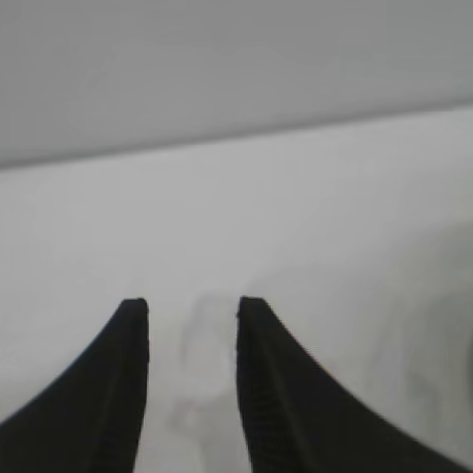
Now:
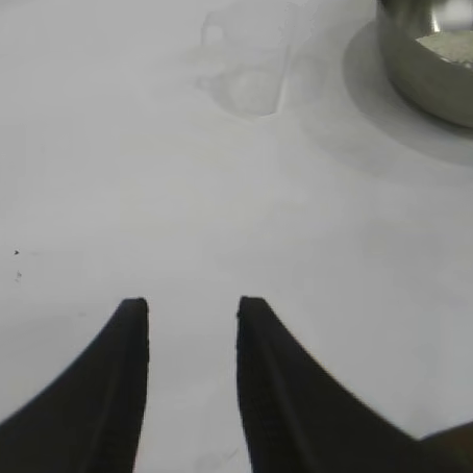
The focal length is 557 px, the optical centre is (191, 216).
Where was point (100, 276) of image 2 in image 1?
out of view
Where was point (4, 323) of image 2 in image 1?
out of view
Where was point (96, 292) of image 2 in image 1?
out of view
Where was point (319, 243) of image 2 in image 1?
out of view
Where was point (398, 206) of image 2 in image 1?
out of view
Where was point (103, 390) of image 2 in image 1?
on the gripper
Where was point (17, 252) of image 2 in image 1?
out of view
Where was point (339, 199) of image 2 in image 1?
out of view
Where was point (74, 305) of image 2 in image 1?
out of view
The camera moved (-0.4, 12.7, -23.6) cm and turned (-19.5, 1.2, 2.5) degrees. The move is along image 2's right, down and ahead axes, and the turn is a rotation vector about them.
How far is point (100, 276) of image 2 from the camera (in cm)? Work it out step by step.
Match in image 1: out of view, so can't triangulate
Depth ≈ 40.1 cm
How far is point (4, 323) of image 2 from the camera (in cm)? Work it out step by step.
Match in image 1: out of view, so can't triangulate
Depth ≈ 38.6 cm
